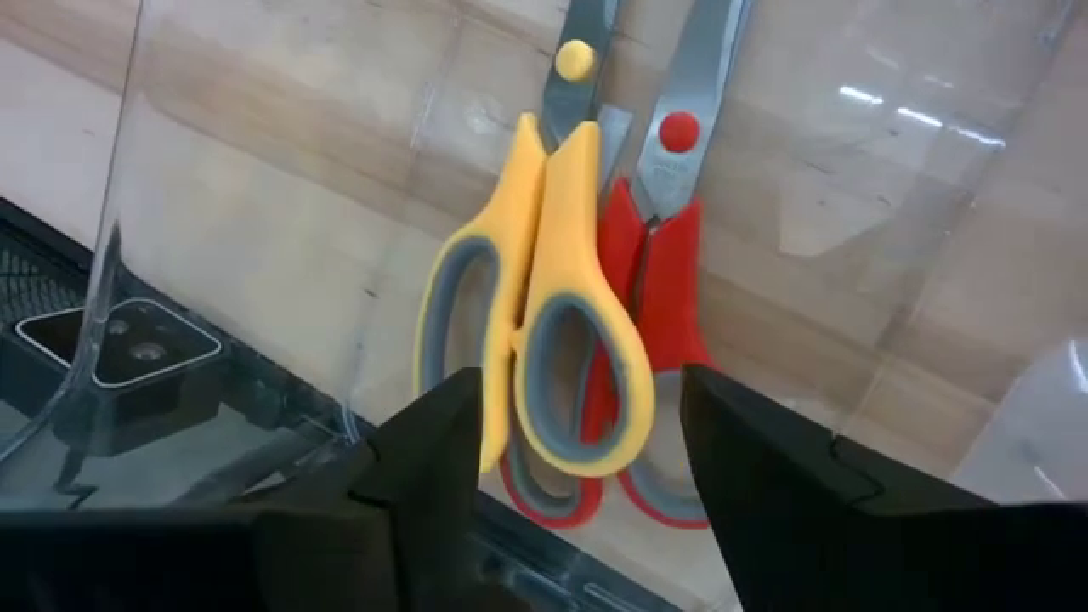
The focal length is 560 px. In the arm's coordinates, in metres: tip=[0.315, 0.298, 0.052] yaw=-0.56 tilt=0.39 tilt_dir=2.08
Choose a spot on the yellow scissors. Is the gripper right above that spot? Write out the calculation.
Yellow scissors: pixel (531, 230)
Where the gripper would land: (619, 364)
Gap right in the image ~ -0.027 m
Gap up in the image ~ 0.030 m
Image right, in the arm's axes = (cos(yaw), sin(yaw)) = (cos(-0.56), sin(-0.56)) = (0.847, -0.531)
Image up, in the arm's axes = (-sin(yaw), cos(yaw)) = (0.531, 0.847)
Move = gap right * image right + gap up * image up = -0.027 * (0.847, -0.531) + 0.030 * (0.531, 0.847) = (-0.007, 0.040) m
New position = tip + move = (0.315, 0.298) + (-0.007, 0.040) = (0.308, 0.338) m
Length of the move = sqrt((-0.007)**2 + 0.040**2) = 0.041 m
Lined up (within 0.02 m)? 0.041 >= 0.02, so no
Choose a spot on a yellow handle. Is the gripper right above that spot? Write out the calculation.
Yellow handle: pixel (568, 281)
Where the gripper would land: (619, 364)
Gap right in the image ~ -0.014 m
Gap up in the image ~ 0.018 m
Image right, in the arm's axes = (cos(yaw), sin(yaw)) = (cos(-0.56), sin(-0.56)) = (0.847, -0.531)
Image up, in the arm's axes = (-sin(yaw), cos(yaw)) = (0.531, 0.847)
Move = gap right * image right + gap up * image up = -0.014 * (0.847, -0.531) + 0.018 * (0.531, 0.847) = (-0.002, 0.023) m
New position = tip + move = (0.315, 0.298) + (-0.002, 0.023) = (0.313, 0.321) m
Length of the move = sqrt((-0.002)**2 + 0.023**2) = 0.023 m
Lined up (within 0.02 m)? 0.023 >= 0.02, so no
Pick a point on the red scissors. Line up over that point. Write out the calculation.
Red scissors: pixel (648, 230)
Where the gripper would land: (619, 364)
Gap right in the image ~ 0.003 m
Gap up in the image ~ 0.030 m
Image right, in the arm's axes = (cos(yaw), sin(yaw)) = (cos(-0.56), sin(-0.56)) = (0.847, -0.531)
Image up, in the arm's axes = (-sin(yaw), cos(yaw)) = (0.531, 0.847)
Move = gap right * image right + gap up * image up = 0.003 * (0.847, -0.531) + 0.030 * (0.531, 0.847) = (0.018, 0.024) m
New position = tip + move = (0.315, 0.298) + (0.018, 0.024) = (0.333, 0.322) m
Length of the move = sqrt(0.018**2 + 0.024**2) = 0.030 m
Lined up to begin with (within 0.02 m)? 0.030 >= 0.02, so no
